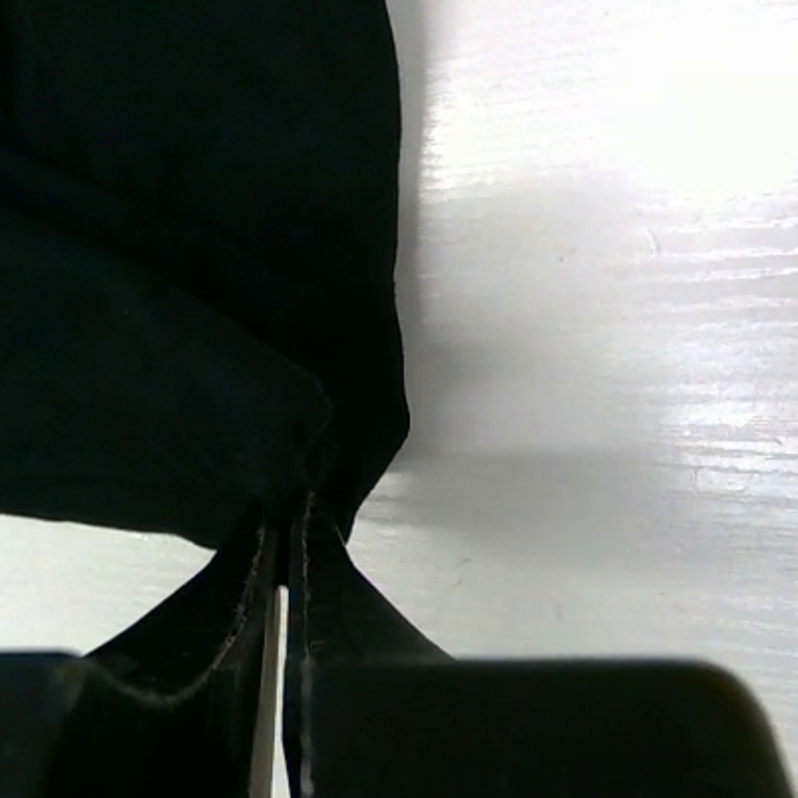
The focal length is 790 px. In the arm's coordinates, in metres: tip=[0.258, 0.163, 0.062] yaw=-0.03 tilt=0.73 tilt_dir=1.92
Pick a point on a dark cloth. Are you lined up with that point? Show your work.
Dark cloth: pixel (38, 201)
Going straight down, the gripper lands at: (324, 487)
Gap right in the picture ≈ -0.072 m
Gap up in the picture ≈ 0.061 m
Picture right, in the arm's axes = (cos(yaw), sin(yaw)) = (cos(-0.03), sin(-0.03)) = (1.000, -0.030)
Picture up, in the arm's axes = (-sin(yaw), cos(yaw)) = (0.030, 1.000)
Move = gap right × picture right + gap up × picture up = -0.072 × (1.000, -0.030) + 0.061 × (0.030, 1.000) = (-0.070, 0.063) m
Target = tip + move = (0.258, 0.163) + (-0.070, 0.063) = (0.188, 0.226) m
Distance to move = √((-0.070)² + 0.063²) = 0.094 m
Lined up (within 0.02 m)? 0.094 ≥ 0.02, so no
